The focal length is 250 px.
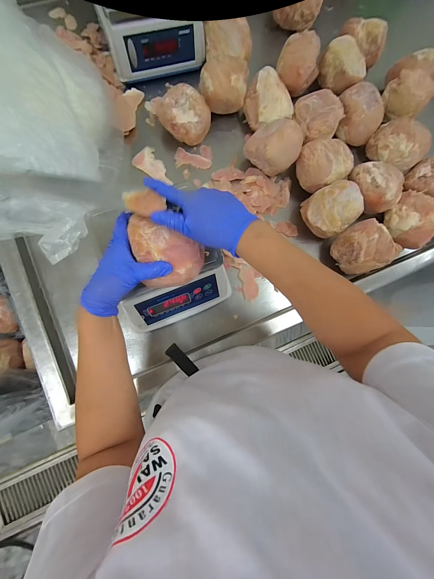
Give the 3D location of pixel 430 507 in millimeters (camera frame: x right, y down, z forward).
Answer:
(128, 130, 147)

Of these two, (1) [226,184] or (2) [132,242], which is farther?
(1) [226,184]

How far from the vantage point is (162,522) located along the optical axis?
0.176 meters

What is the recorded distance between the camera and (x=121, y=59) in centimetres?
59.0

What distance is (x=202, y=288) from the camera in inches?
19.66

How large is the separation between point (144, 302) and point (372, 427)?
1.269ft

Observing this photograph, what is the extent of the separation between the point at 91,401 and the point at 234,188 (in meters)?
0.557

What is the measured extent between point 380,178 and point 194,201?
19.57 inches

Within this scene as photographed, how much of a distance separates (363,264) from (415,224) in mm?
158

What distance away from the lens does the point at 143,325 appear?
1.673 feet

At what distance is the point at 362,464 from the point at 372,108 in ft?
2.612

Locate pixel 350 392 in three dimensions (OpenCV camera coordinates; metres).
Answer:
(0.131, 0.100, 0.241)

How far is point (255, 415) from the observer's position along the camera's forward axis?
24.5 cm

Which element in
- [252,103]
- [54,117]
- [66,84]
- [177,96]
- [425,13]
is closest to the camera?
[54,117]

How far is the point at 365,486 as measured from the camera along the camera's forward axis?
16.4 centimetres

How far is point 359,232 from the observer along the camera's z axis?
538 mm

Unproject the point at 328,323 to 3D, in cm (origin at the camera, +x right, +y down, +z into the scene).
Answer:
(14.1, 4.3, 31.2)

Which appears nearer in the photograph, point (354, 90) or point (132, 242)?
point (132, 242)

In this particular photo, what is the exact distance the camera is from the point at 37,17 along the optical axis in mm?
647

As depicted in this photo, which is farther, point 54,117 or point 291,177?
point 291,177

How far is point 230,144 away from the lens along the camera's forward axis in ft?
2.142

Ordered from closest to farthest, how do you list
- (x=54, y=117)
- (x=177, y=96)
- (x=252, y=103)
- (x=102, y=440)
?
(x=102, y=440)
(x=54, y=117)
(x=177, y=96)
(x=252, y=103)

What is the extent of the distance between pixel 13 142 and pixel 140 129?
1.080 feet
